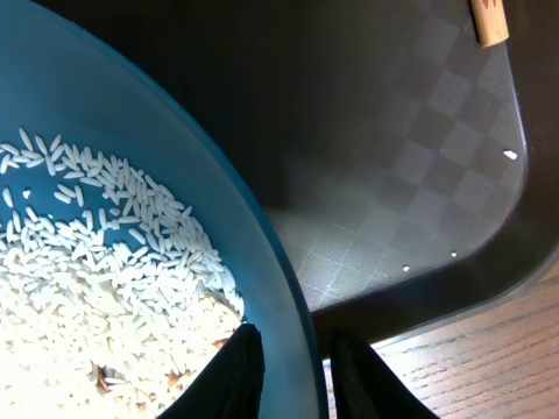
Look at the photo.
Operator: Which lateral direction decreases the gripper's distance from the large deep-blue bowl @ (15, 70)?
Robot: left
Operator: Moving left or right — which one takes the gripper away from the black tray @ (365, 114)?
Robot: left
